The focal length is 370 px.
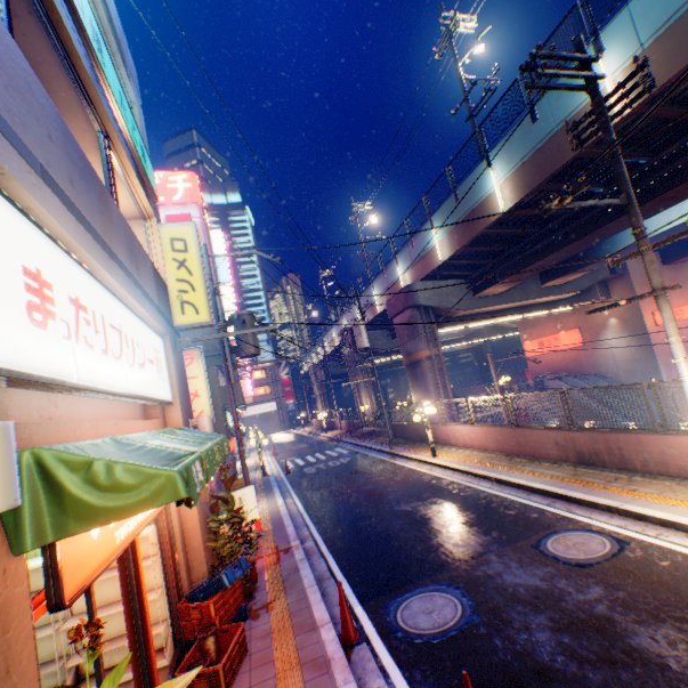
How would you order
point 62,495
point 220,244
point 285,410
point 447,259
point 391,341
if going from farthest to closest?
point 285,410 → point 220,244 → point 391,341 → point 447,259 → point 62,495

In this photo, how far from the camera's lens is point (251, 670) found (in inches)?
198

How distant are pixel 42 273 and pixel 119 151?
469 cm

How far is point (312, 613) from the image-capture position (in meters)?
6.08

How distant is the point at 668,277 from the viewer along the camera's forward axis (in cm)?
2724

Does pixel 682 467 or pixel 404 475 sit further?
pixel 404 475

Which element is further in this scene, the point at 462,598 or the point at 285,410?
the point at 285,410

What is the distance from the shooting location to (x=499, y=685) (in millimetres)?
4127

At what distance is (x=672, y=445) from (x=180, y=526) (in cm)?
1048

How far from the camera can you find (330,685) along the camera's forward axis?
4.44 metres

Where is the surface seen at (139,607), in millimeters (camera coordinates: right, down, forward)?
(-2495, 3232, 4451)

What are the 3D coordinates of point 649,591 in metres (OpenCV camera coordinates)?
(4.39, 3.55, 5.06)

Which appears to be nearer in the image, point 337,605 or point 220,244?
point 337,605

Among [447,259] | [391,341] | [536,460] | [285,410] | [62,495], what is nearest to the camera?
[62,495]

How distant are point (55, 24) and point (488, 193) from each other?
48.8ft

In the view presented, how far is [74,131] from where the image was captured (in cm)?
591

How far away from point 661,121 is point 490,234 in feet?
22.3

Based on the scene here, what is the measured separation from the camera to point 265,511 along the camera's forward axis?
43.1 feet

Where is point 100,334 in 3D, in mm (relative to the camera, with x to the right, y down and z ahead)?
(-2599, -94, 3978)

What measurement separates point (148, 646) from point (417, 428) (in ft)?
57.5

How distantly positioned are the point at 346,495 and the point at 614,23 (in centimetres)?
1655

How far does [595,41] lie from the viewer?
10471mm

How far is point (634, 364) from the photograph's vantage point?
26795 mm
